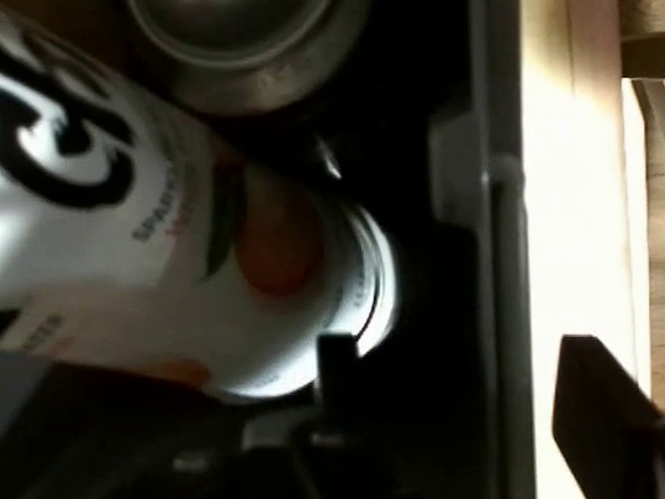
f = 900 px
Checking: how far is the point at 321,355 from my camera right now (cm)? Round it. Number only. Answer: 15
What's the depth to the point at 645,85 (cm)? Round it. Number only. Answer: 72
Compare the depth of the point at 568,381 and the point at 575,171; which is closer to the camera? Answer: point at 568,381
camera to the point at 589,440 distance pls
Report lengths in cm. Round it. Number only. Answer: 15
Say how far the point at 321,355 is from the point at 575,171. Report lengths in cm. Round it. Number only. Answer: 36
Distance of the point at 188,468 from camera < 5.8cm? Answer: no
Tell me how far into the scene the point at 631,58 sits, measured from the camera. Report lengths in cm. Round it. Number only. Answer: 70
